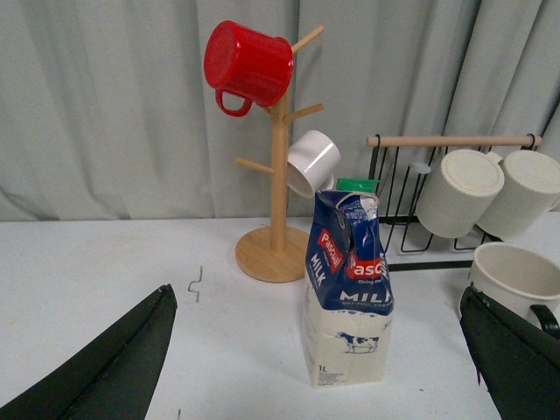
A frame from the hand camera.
sideways offset of the small white cup located at (313, 157) from fingertips ... 35 mm right
range to the small white cup located at (313, 157) ... 455 mm
the wooden stand located at (269, 253) distance along gripper axis ... 336 mm
the wooden stand located at (269, 253) horizontal side vs hand ... left
